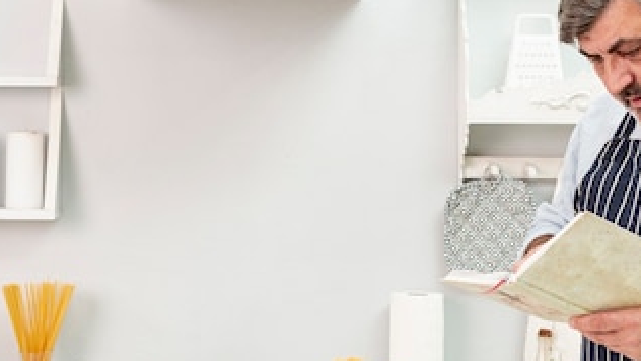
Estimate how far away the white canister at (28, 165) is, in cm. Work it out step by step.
Edge pixels: (25, 131), (25, 209)
Physical size ≈ 16.9 cm
Size in pixels = 209 − 131 = 78 px
Focal length ≈ 1470 px
Distance from the camera = focal length × physical size / size in pixels = 1470 × 16.9 / 78 = 318.5 cm
